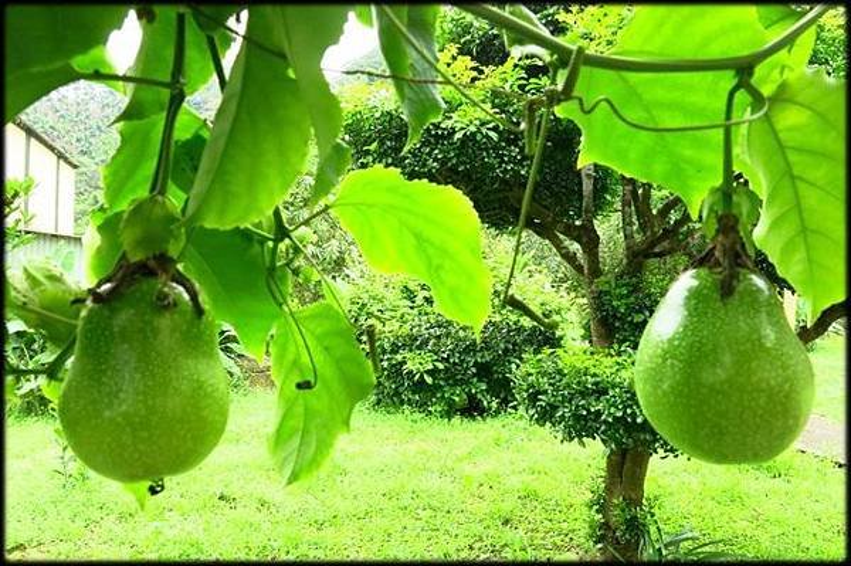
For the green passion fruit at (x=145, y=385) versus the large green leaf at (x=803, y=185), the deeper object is the large green leaf.
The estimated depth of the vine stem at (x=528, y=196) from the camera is 58.1 cm.
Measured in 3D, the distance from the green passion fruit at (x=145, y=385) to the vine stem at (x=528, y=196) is 18.3 cm.
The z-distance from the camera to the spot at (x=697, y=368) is 54.2 cm.
